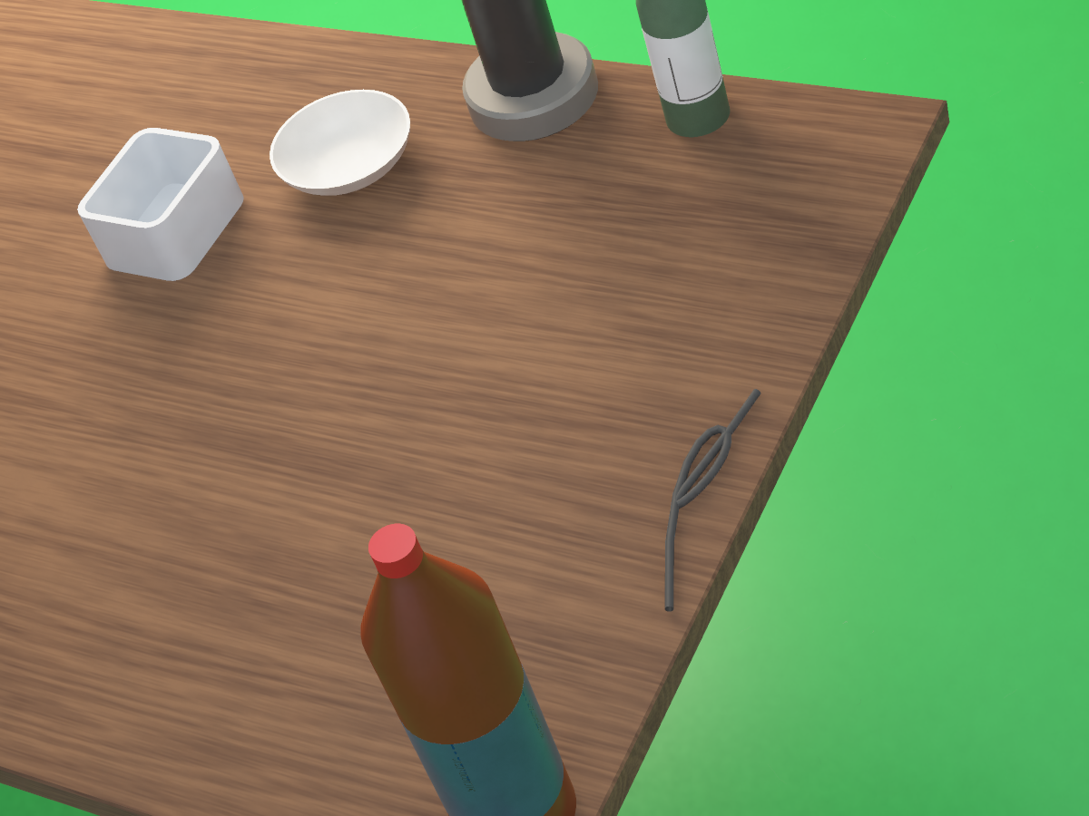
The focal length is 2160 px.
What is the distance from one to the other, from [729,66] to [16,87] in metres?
1.113

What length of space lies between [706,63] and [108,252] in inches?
22.95

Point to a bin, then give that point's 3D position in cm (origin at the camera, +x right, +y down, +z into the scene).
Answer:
(150,194), at (-38.1, -20.6, 208.9)

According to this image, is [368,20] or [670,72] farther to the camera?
[368,20]

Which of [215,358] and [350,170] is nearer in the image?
[215,358]

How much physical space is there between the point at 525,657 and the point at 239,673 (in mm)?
231

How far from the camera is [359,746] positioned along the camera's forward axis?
1.606 metres

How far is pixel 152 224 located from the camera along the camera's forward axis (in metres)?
1.963

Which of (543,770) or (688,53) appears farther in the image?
(688,53)

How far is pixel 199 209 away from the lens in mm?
2005

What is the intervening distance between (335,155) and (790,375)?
55.6 centimetres

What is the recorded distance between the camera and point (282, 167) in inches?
80.68

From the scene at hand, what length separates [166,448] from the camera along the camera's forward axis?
1.866 m

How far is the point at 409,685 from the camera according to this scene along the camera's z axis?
1.352 m

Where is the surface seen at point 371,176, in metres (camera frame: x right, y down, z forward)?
(-0.159, -0.214, 1.996)

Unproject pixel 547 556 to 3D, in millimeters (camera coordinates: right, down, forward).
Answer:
(2, 116, 1686)

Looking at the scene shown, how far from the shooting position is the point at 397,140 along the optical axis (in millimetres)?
2052

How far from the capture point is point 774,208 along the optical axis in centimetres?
188.6
